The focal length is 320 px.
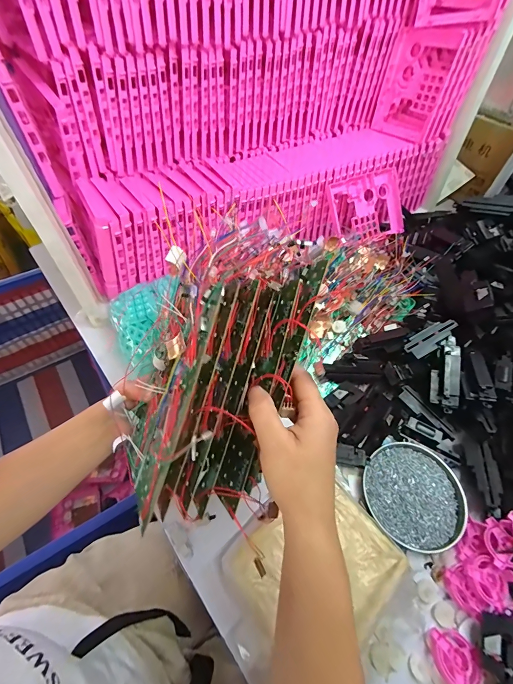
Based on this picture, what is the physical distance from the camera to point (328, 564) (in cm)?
22.8

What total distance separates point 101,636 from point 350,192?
785mm

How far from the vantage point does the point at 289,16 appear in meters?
0.518

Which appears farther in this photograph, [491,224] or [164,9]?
[491,224]

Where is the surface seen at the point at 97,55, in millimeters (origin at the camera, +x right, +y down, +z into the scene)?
(-227, -408, 454)

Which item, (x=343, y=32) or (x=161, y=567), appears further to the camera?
(x=343, y=32)

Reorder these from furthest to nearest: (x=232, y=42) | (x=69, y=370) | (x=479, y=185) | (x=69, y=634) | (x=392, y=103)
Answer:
(x=69, y=370) > (x=479, y=185) > (x=392, y=103) > (x=232, y=42) > (x=69, y=634)

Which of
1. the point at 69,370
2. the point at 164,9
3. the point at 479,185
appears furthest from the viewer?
the point at 69,370

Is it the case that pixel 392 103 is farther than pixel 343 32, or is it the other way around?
pixel 392 103

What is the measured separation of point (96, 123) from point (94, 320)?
0.320 metres

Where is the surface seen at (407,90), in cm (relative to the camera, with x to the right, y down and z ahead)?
(30.4, -50.8, 64.4)

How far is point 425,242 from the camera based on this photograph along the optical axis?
0.597 metres

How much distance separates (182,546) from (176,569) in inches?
3.02

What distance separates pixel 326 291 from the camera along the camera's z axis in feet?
1.910

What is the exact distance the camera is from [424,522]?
0.426m

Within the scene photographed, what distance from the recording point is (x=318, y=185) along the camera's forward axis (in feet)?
2.033

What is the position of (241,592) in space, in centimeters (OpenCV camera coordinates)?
(-1.7, 29.4, 37.4)

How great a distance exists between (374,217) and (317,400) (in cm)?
54.6

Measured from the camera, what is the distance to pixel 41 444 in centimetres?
38.8

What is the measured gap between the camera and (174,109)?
550mm

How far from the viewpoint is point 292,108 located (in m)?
0.634

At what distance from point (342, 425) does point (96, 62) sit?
63.6 centimetres

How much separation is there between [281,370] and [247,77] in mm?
558
